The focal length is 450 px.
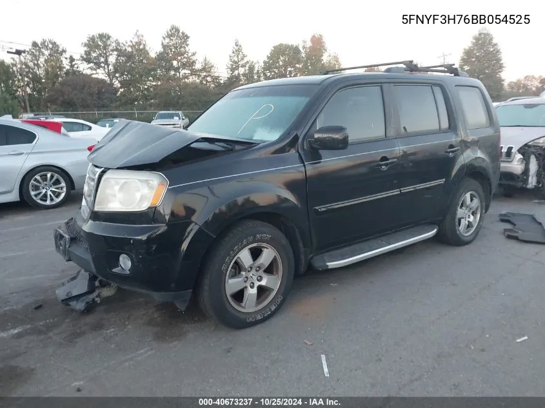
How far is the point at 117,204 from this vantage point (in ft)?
10.3

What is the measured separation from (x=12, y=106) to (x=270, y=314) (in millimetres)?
31810

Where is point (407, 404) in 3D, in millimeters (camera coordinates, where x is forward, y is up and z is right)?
(2625, -1179, 796)

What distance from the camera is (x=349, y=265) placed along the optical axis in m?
4.82

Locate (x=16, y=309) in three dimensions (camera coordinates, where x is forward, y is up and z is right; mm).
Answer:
(3830, -907, -2196)

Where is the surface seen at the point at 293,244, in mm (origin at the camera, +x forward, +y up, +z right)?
(3754, -342, 173)

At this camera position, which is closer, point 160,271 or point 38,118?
point 160,271

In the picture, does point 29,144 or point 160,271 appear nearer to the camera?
point 160,271

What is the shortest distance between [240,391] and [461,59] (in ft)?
232

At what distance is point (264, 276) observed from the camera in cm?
356

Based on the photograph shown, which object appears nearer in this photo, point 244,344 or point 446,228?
point 244,344

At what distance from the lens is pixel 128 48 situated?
5884cm

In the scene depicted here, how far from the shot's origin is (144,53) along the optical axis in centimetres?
5850

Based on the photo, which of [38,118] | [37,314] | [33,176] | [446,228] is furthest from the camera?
[38,118]

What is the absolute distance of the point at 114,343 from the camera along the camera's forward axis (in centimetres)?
329

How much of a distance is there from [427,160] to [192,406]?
334 centimetres

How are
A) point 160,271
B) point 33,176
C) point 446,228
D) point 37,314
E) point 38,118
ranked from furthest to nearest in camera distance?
point 38,118
point 33,176
point 446,228
point 37,314
point 160,271

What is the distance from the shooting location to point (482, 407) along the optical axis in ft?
8.49

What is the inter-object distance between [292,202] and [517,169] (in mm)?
5771

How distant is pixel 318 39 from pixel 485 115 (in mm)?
63511

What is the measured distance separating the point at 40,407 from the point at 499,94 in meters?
64.3

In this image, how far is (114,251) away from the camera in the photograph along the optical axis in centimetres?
310

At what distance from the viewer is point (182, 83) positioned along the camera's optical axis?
53125 mm
